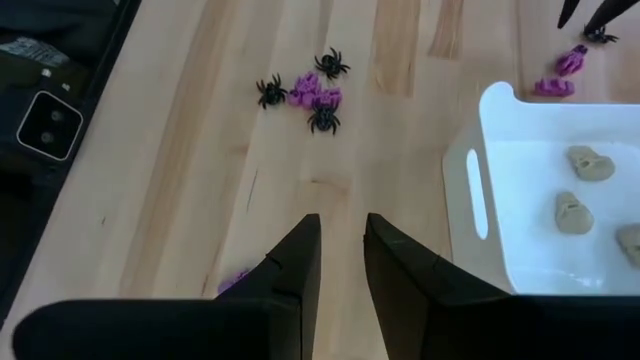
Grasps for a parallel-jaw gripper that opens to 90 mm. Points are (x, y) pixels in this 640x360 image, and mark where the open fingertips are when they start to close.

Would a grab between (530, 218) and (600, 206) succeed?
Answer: Yes

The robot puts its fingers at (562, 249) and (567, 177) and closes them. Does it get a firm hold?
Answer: No

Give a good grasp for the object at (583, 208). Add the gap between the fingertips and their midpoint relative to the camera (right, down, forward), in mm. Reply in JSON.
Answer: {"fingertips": [[544, 194], [596, 237]], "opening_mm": 48, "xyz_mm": [197, 30, 252]}

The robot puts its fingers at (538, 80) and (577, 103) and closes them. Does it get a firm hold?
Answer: No

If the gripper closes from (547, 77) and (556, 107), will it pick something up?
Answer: Yes

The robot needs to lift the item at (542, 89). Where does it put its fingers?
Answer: [[547, 76], [555, 107]]

